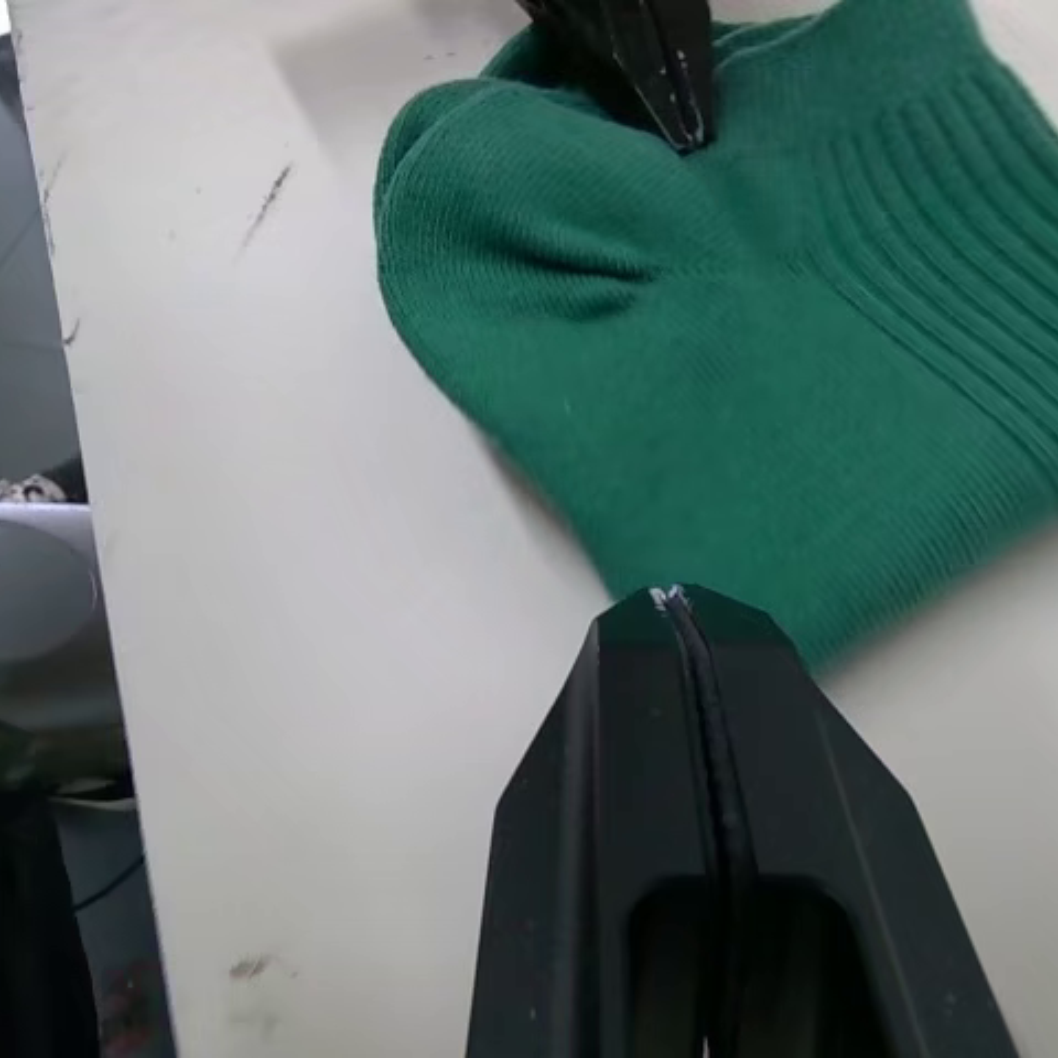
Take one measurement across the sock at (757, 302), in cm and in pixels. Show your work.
True size ~ 9.7 cm
Edge pixels: (541, 486), (1017, 83)
Size in the image = sqrt((1017 - 541)**2 + (486 - 83)**2) = 624 px
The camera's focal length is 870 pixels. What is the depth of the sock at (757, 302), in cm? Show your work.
Distance = focal length * true size / size in the image = 870 * 9.7 / 624 = 13.5 cm
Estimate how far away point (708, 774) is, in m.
0.065
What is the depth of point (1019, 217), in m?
0.127
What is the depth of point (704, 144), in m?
0.150
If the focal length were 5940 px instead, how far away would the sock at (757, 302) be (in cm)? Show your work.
Distance = focal length * true size / size in the image = 5940 * 9.7 / 624 = 92.3 cm
